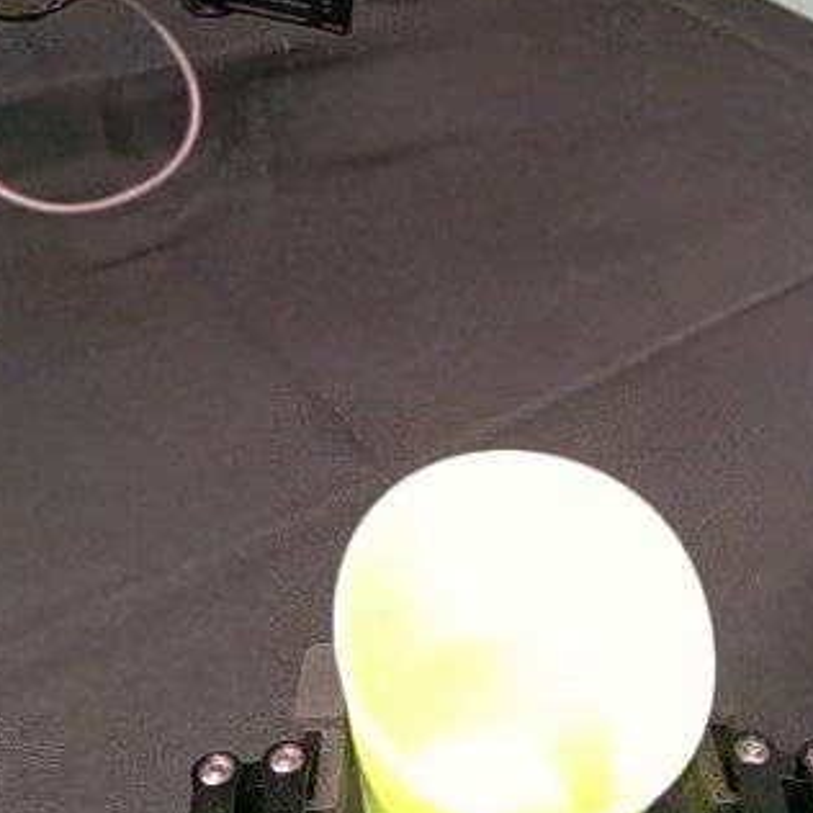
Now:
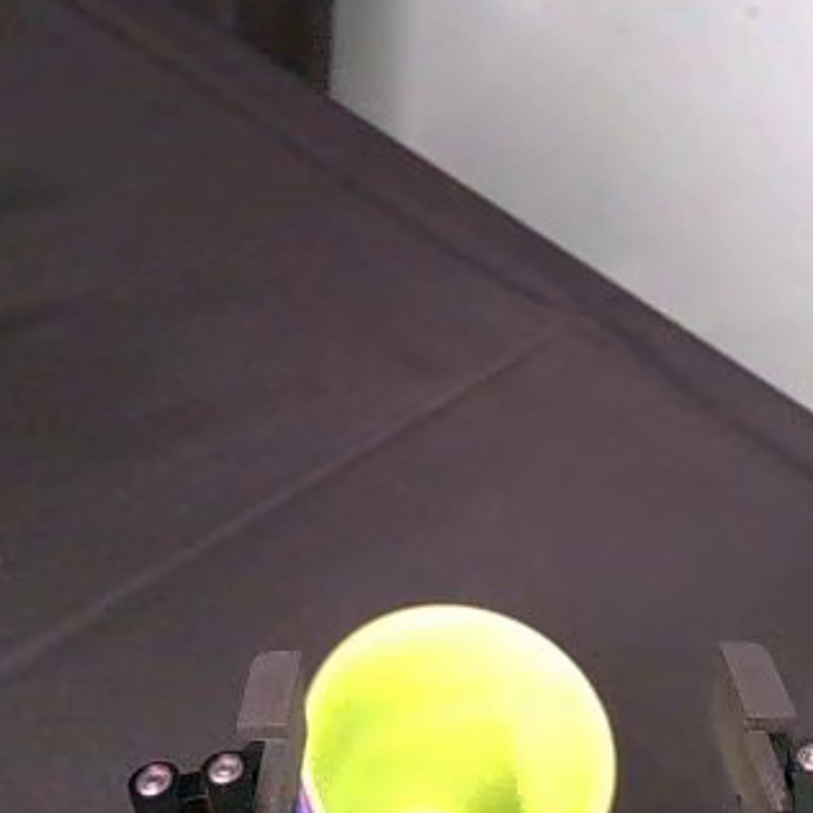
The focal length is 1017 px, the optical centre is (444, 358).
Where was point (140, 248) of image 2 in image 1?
[532, 88]
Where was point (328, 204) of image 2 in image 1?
[720, 57]
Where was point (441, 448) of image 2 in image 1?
out of view
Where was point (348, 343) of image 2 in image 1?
[769, 179]
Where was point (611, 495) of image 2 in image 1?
out of view
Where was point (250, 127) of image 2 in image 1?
out of view
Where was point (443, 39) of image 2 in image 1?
out of view
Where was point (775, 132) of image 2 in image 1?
out of view
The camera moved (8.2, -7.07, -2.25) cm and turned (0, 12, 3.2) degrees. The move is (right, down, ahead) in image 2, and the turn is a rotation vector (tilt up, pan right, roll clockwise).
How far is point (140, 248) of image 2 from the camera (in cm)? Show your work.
Same point in image 1: (532, 88)
Lens distortion: small
With the camera's turn undone = (532, 88) rotated by (0, -12, -3.2) degrees = (303, 88)
Disparity in x = 303 - 140 = 163 px
Pixels from centre = 303 - 444 = -141 px
Depth = (focal length * move right - pixels from centre * move ahead) / disparity = (1017 * 8.2 - (-141) * (-2.25)) / 163 = (8339.4 - 317.25) / 163 = 8022.15 / 163 = 49.2 cm
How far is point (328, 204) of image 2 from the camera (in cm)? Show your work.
Same point in image 1: (720, 57)
Lens distortion: small
With the camera's turn undone = (720, 57) rotated by (0, -12, -3.2) degrees = (484, 58)
Disparity in x = 484 - 328 = 156 px
Pixels from centre = 484 - 444 = 40 px
Depth = (focal length * move right - pixels from centre * move ahead) / disparity = (1017 * 8.2 - 40 * (-2.25)) / 156 = (8339.4 - (-90)) / 156 = 8429.4 / 156 = 54.0 cm
